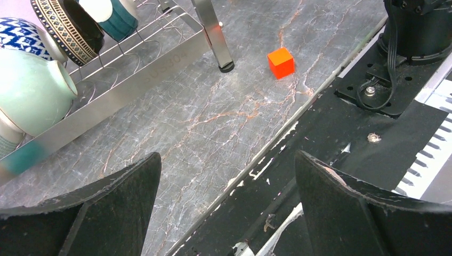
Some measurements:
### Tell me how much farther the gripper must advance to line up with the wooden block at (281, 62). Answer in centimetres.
16.2 cm

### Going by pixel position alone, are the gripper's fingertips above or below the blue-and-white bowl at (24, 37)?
below

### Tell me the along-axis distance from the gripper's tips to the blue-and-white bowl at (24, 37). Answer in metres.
0.232 m

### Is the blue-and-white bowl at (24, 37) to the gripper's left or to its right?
left

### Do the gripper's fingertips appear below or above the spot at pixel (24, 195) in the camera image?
above

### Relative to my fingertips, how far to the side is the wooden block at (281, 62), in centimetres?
right 6.7 cm

